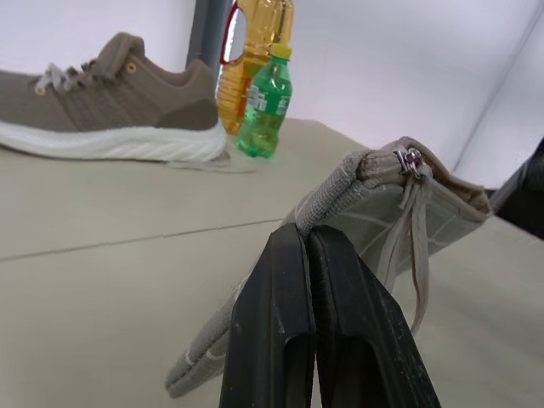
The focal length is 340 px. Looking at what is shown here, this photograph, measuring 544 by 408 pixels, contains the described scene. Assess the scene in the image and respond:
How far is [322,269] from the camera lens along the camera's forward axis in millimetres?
71

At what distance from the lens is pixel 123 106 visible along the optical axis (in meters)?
0.327

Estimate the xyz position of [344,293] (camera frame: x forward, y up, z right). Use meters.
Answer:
(0.065, -0.017, 0.014)

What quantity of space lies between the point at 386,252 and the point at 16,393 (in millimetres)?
159

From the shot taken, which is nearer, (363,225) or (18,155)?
(363,225)

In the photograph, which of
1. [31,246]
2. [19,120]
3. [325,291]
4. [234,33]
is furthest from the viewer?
[234,33]

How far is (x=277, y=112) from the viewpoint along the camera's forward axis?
0.452 meters

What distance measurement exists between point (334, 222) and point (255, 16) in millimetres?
471

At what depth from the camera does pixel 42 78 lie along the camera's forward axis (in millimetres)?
315

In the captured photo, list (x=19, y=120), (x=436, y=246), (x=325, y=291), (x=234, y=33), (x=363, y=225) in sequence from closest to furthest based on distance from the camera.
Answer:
1. (x=325, y=291)
2. (x=363, y=225)
3. (x=436, y=246)
4. (x=19, y=120)
5. (x=234, y=33)

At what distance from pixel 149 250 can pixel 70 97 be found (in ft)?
0.594

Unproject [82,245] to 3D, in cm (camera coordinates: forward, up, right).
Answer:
(22.7, -2.7, -12.9)

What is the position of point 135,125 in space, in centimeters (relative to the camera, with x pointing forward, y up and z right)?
(33.8, 8.1, -13.7)

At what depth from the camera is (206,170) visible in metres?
0.393

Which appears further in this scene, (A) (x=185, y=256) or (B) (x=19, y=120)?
(B) (x=19, y=120)

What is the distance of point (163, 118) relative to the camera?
348 mm

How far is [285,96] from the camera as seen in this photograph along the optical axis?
1.470ft

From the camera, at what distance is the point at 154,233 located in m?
0.259

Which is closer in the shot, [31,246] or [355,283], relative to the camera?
[355,283]

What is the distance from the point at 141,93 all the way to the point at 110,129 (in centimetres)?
4.7

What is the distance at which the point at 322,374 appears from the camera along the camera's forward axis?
6.6cm

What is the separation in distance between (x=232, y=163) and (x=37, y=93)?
0.215 m
